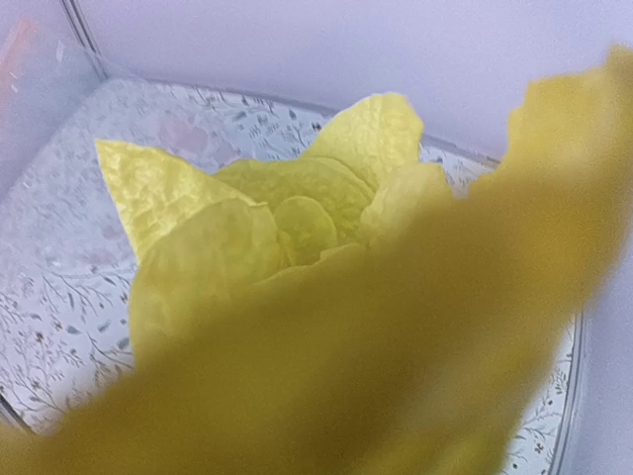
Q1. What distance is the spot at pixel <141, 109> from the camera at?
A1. ~62.9 cm.

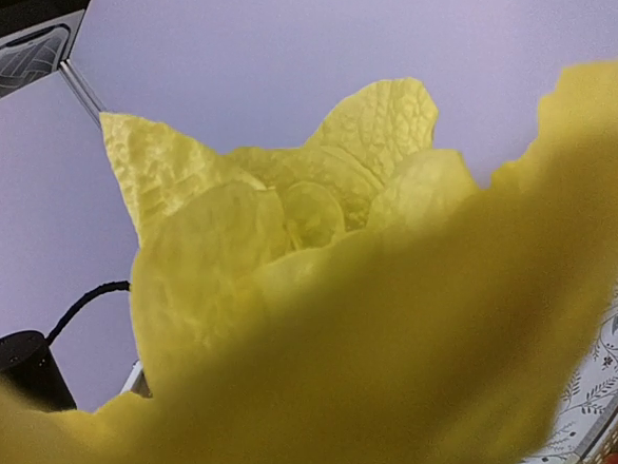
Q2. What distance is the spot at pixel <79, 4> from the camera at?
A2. ~179.2 cm.

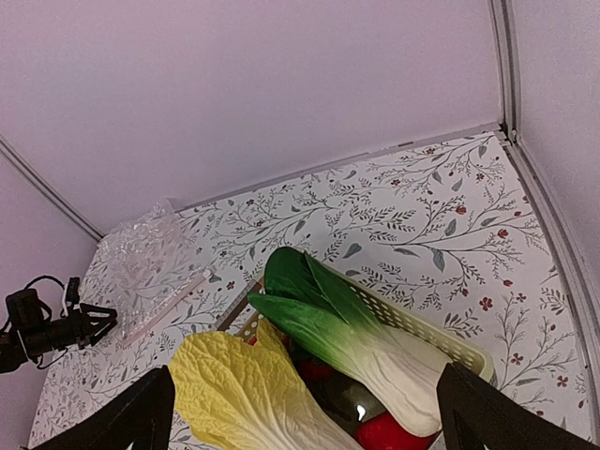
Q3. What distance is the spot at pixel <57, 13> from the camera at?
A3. ~39.6 cm.

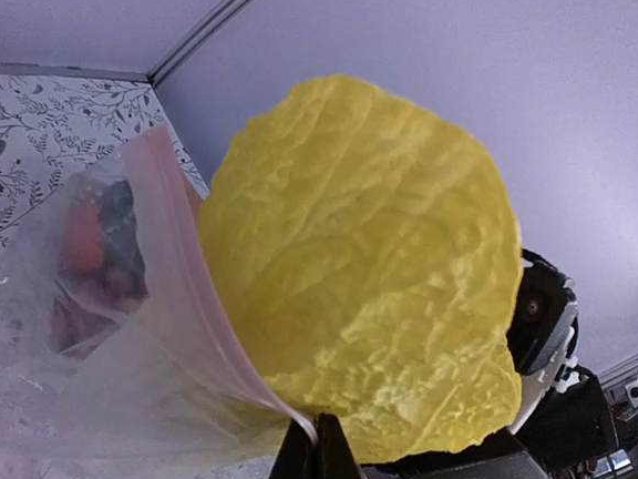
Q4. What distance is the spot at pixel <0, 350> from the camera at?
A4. ~25.0 cm.

